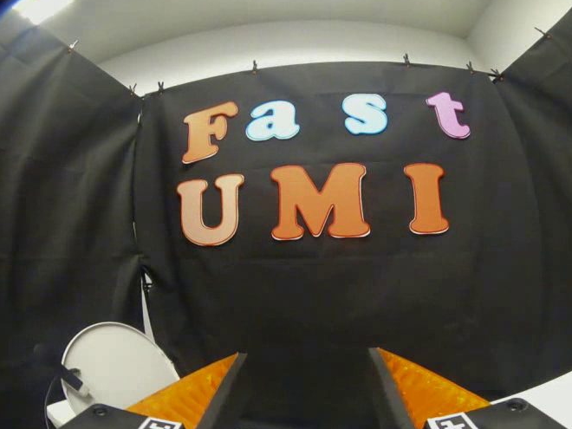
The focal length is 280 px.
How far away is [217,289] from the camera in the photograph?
1.246 metres

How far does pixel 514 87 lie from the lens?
850 mm

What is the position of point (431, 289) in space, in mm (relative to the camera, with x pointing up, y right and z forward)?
(-337, 572, 961)

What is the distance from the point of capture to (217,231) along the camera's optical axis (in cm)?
126.6

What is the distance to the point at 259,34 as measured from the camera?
143.8 centimetres

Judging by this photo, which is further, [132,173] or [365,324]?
[132,173]

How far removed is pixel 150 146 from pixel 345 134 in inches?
41.57

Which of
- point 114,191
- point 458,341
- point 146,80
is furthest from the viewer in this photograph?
point 146,80

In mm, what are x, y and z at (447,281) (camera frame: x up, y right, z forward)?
(-296, 639, 945)

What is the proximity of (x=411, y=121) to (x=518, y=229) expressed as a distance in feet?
2.331

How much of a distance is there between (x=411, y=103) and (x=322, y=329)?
1215mm

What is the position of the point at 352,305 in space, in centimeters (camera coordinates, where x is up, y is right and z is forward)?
(-42.1, 26.5, 105.2)

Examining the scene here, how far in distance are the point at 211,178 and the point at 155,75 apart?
44.03 inches

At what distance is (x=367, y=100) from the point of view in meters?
1.137

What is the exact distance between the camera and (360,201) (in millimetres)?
1087

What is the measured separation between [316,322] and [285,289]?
0.214 metres

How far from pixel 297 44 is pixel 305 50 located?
0.089m

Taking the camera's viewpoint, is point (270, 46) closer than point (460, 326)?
No

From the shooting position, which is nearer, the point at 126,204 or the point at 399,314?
the point at 399,314

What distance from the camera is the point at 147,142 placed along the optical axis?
140.7cm

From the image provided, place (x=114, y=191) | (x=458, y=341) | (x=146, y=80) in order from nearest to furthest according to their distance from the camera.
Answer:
(x=458, y=341) < (x=114, y=191) < (x=146, y=80)

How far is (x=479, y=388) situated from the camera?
785 mm

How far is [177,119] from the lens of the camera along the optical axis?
1.413m
